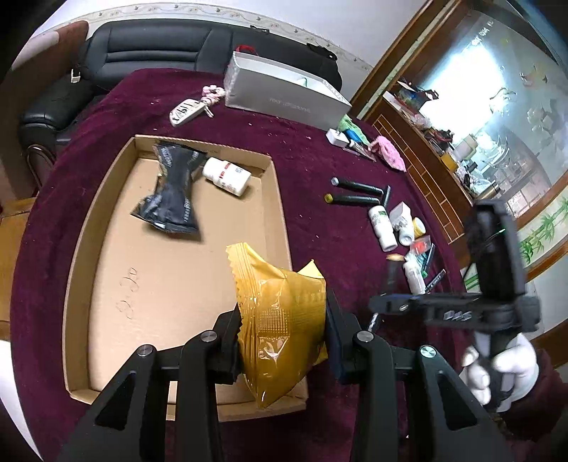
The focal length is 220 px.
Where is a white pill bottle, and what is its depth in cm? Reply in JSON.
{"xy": [227, 177], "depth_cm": 25.3}
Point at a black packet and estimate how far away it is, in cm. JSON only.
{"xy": [174, 192], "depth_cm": 20.0}
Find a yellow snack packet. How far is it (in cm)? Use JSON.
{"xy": [280, 320], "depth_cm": 7.2}
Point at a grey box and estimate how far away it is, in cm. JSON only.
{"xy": [284, 96], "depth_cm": 39.7}
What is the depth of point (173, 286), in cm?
18.7
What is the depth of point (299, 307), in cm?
7.9
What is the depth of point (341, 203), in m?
0.374
